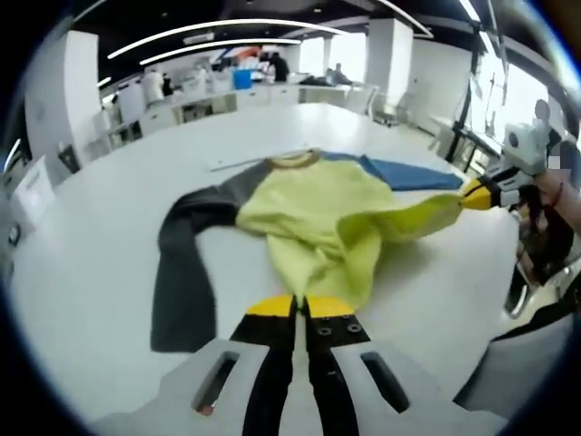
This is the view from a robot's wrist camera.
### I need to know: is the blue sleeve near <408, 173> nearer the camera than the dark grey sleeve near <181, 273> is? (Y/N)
N

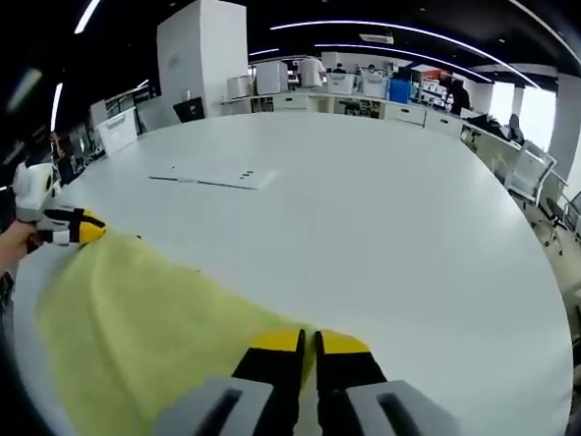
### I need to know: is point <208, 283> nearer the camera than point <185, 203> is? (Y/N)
Y

